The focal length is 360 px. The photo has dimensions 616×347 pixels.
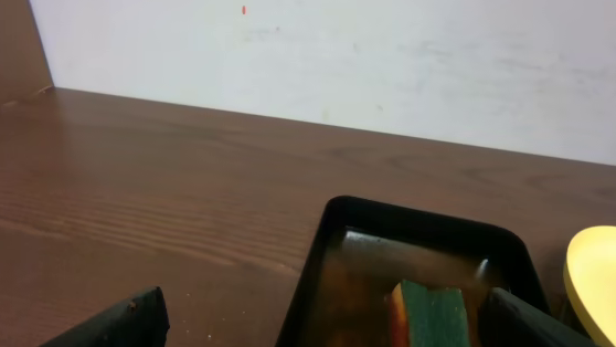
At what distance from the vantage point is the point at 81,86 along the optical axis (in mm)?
659

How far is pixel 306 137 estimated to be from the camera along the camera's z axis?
56.8 cm

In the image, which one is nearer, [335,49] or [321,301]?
[321,301]

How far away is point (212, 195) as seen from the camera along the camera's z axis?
41.6 cm

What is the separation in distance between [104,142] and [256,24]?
0.277 metres

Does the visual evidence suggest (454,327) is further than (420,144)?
No

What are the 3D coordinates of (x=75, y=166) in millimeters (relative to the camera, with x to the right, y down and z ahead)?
(-282, -9, 445)

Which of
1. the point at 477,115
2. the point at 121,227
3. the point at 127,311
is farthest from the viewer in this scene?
the point at 477,115

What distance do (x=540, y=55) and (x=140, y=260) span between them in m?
0.578

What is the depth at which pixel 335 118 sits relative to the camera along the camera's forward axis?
2.000 ft

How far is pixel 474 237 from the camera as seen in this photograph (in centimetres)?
33.9

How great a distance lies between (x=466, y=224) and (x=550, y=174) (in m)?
0.296

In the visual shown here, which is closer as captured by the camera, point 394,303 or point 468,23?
point 394,303

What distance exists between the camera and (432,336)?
9.36 inches

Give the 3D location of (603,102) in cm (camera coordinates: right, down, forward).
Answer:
(45.4, -11.0, 52.7)

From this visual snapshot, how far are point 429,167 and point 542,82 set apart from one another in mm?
220

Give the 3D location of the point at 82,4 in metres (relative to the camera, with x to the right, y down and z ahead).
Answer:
(-0.356, -0.266, 0.583)

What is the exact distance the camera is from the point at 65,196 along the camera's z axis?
394 millimetres

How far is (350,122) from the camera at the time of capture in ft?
1.993

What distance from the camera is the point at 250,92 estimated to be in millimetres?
611

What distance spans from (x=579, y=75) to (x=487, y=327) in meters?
0.585

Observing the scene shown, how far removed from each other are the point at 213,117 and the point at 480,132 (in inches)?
17.48

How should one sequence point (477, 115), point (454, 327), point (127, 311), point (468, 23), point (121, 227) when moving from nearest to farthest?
point (127, 311) < point (454, 327) < point (121, 227) < point (468, 23) < point (477, 115)
